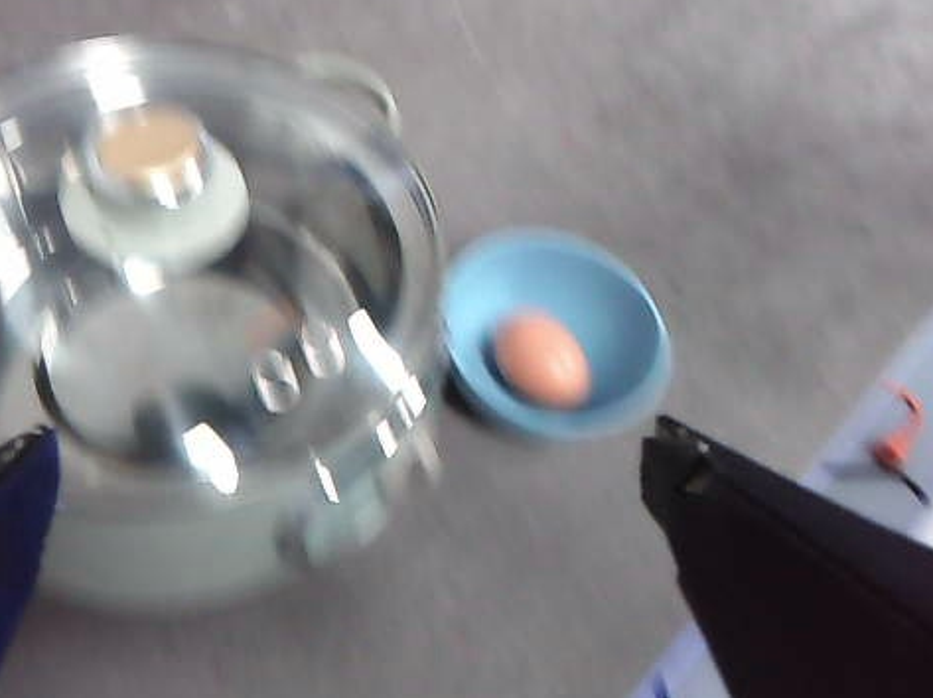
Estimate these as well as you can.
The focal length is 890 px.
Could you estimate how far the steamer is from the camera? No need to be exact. Approximately 12 inches.
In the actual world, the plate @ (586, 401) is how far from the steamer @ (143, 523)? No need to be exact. Approximately 10 inches.
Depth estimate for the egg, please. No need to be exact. Approximately 19 inches.
